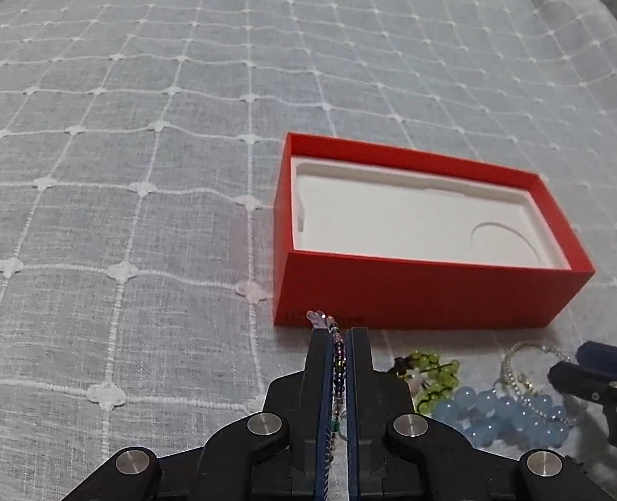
Work out how far the spot at pixel (442, 161) is from the camera's viewpoint. Use inches. Digits only.
Answer: 9.1
how far past the spot at pixel (289, 426) is the spot at pixel (71, 455), depth-wise
Use inches. Digits only.
Answer: 1.8
Find the depth of the spot at pixel (461, 320). Use inches. Digits only.
Answer: 8.1
What's the depth to the spot at pixel (530, 137) in inches? Digits only.
Answer: 15.1
does the camera sit more than 5 inches from the spot at pixel (334, 229)
Answer: yes
